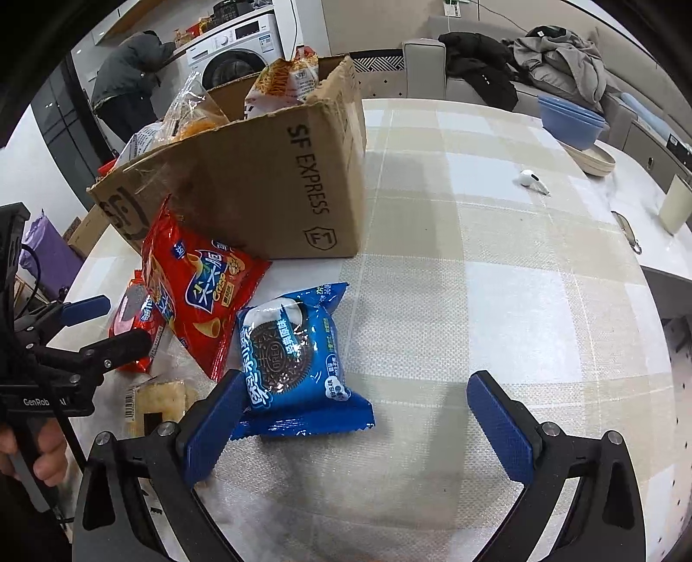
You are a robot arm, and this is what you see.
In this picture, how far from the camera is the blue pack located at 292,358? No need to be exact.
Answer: 5 inches
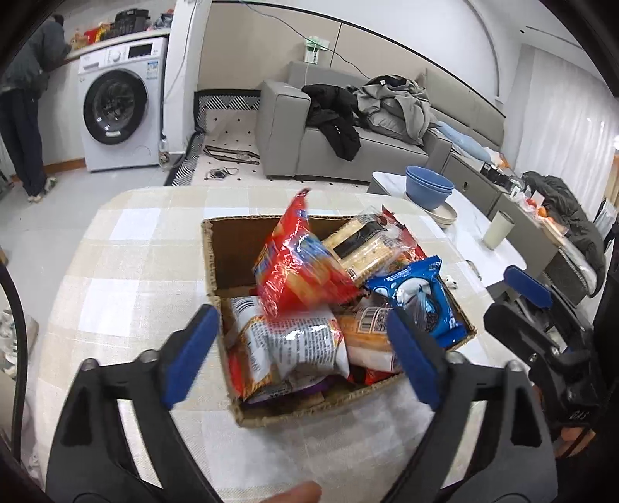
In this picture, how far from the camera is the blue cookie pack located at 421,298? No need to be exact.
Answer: 6 inches
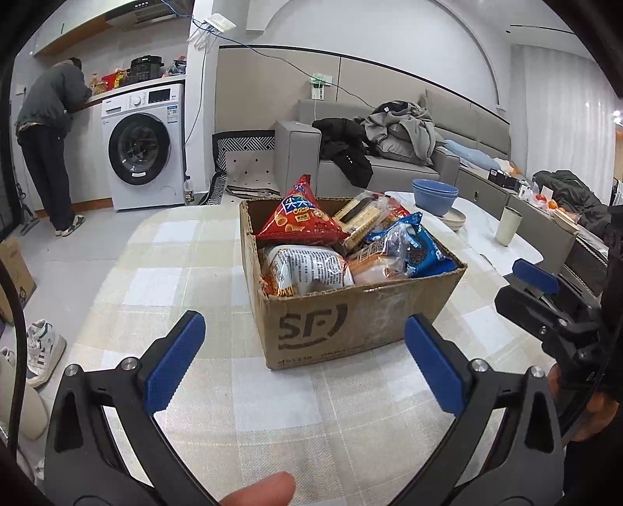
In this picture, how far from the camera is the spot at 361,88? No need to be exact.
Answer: 97 inches
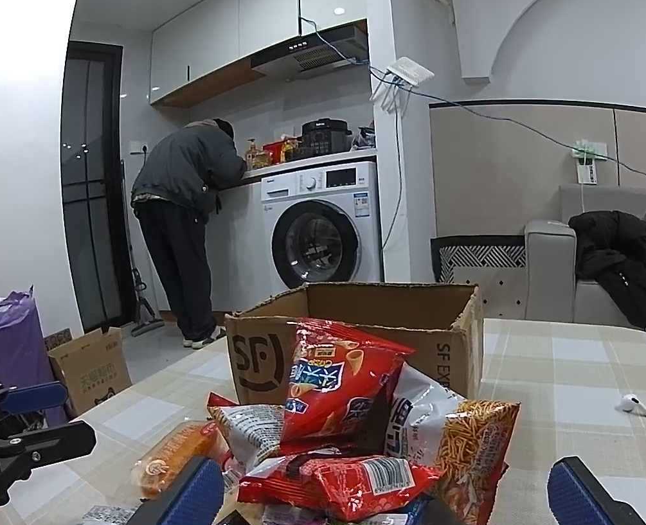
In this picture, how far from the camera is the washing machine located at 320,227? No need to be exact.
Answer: 98 inches
